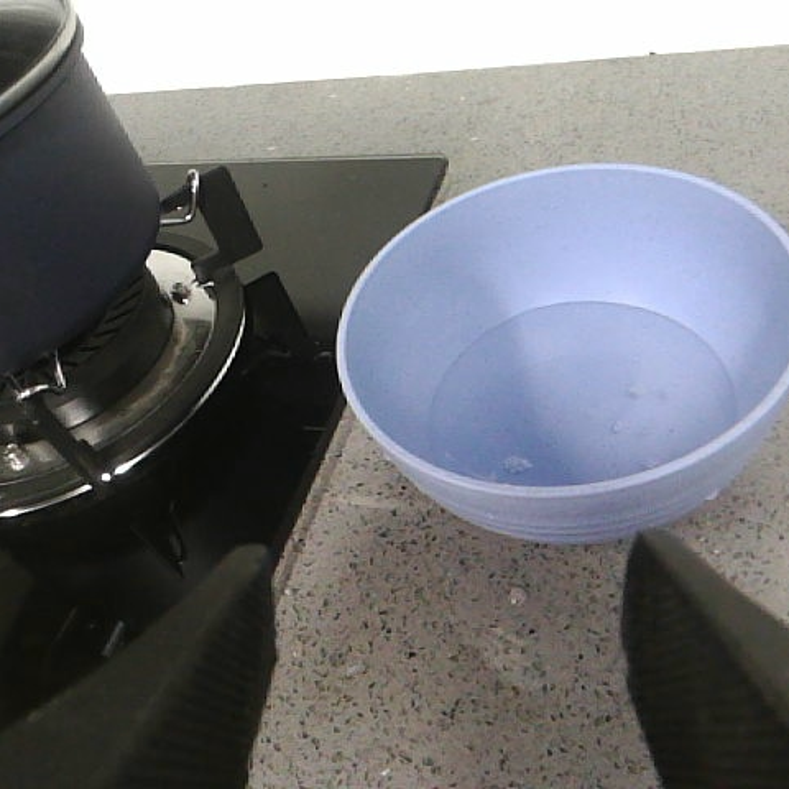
### Tell me how far the end effector's fingertips are from the bowl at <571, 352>.
A) 21.5 cm
B) 32.3 cm
A

### Say whether the pot at <38, 193> is less than 40 cm from the pincer tips.
A) Yes
B) No
A

